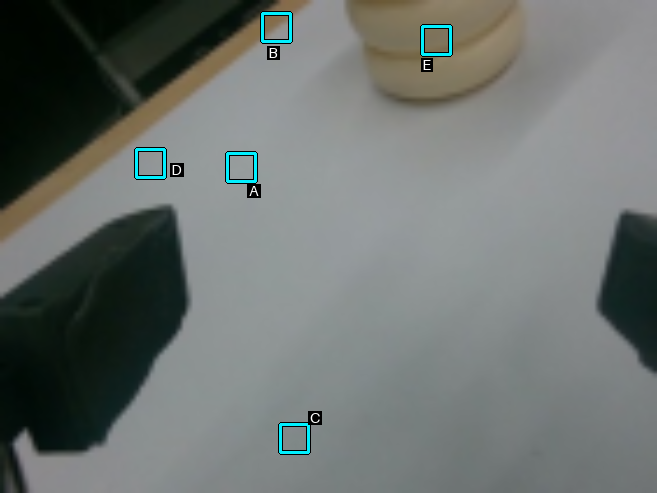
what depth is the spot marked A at 31.1 cm
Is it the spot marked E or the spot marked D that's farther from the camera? the spot marked D
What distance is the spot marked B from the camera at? 43.4 cm
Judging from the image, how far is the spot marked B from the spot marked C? 38.5 cm
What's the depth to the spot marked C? 18.2 cm
